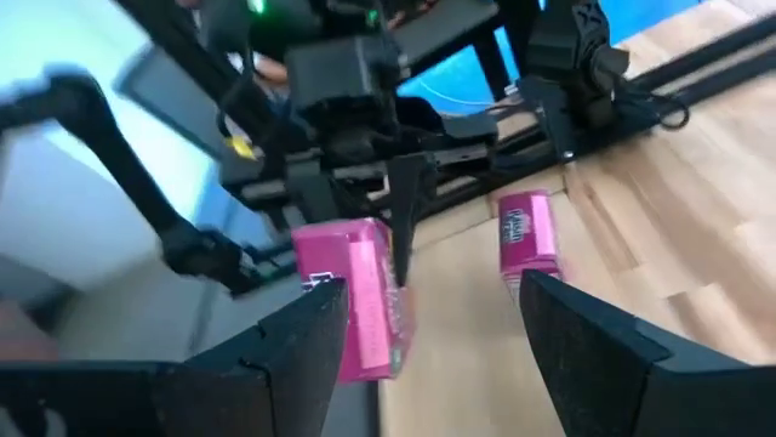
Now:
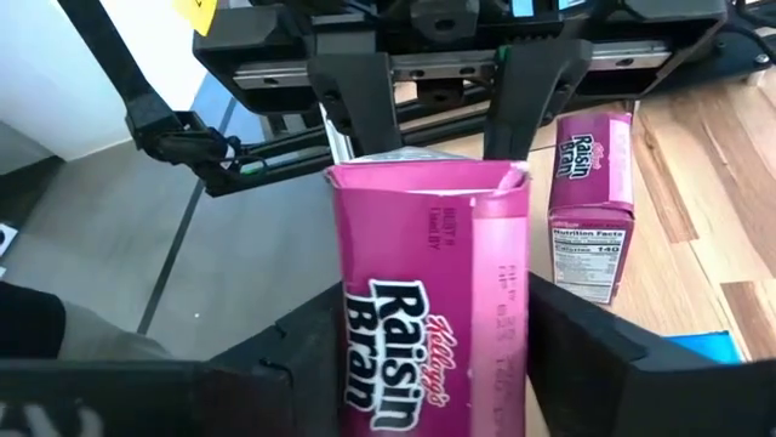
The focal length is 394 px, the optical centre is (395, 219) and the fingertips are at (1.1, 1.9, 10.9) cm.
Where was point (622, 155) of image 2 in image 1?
[543, 220]
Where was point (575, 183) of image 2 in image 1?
[515, 246]
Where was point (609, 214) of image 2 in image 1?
[541, 264]
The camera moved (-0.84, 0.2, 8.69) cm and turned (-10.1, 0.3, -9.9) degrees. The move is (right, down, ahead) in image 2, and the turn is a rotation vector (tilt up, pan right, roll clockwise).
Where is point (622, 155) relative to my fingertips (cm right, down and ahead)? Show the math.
Same point in image 1: (543, 220)
Lens distortion: small
Corrected for the turn = (543, 220) rotated by (10.1, -0.3, 9.9) degrees = (546, 176)
Disparity in x = 546 - 622 = -76 px
Pixels from centre = 546 - 395 = 151 px
Depth = (focal length · move right - pixels from centre · move ahead) / disparity = (394 · (-0.84) - 151 · 8.69) / (-76) = (-330.96 - 1312.19) / (-76) = -1643.15 / (-76) = 21.6 cm
Right of the camera = (x - centre x) · depth / focal length = (622 - 395) · 21.6 / 394 = 12.4 cm
Down from the camera = (y - centre y) · depth / focal length = (155 - 219) · 21.6 / 394 = -3.5 cm
From the fingertips = (right, down, depth) - fingertips = (12.4, -3.5, 21.6) - (1.1, 1.9, 10.9) = (11.3, -5.4, 10.7) cm
Between the fingers? no
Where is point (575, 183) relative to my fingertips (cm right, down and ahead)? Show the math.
Same point in image 1: (515, 246)
Lens distortion: small
Corrected for the turn = (515, 246) rotated by (10.1, -0.3, 9.9) degrees = (512, 197)
Disparity in x = 512 - 575 = -63 px
Pixels from centre = 512 - 395 = 117 px
Depth = (focal length · move right - pixels from centre · move ahead) / disparity = (394 · (-0.84) - 117 · 8.69) / (-63) = (-330.96 - 1016.73) / (-63) = -1347.69 / (-63) = 21.4 cm
Right of the camera = (x - centre x) · depth / focal length = (575 - 395) · 21.4 / 394 = 9.8 cm
Down from the camera = (y - centre y) · depth / focal length = (183 - 219) · 21.4 / 394 = -2.0 cm
From the fingertips = (right, down, depth) - fingertips = (9.8, -2.0, 21.4) - (1.1, 1.9, 10.9) = (8.7, -3.9, 10.5) cm
Between the fingers? no
